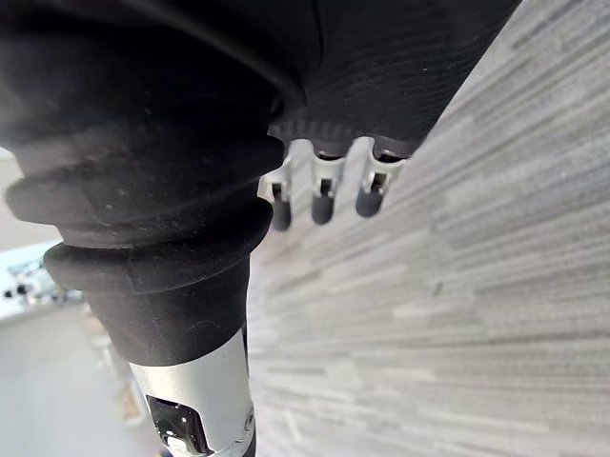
Operator: whats closer to the camera pixel (146, 293) or pixel (496, 147)
Robot: pixel (146, 293)
Operator: Is the separation between pixel (456, 187) and the camera under 110 centimetres? True or false?
Robot: true
Operator: Does pixel (85, 135) appear closer to the camera than pixel (564, 104) in this picture? True or false?
Robot: true
Operator: What's the depth of pixel (127, 79) in this frame, in centimeters?
Robot: 4.3 centimetres
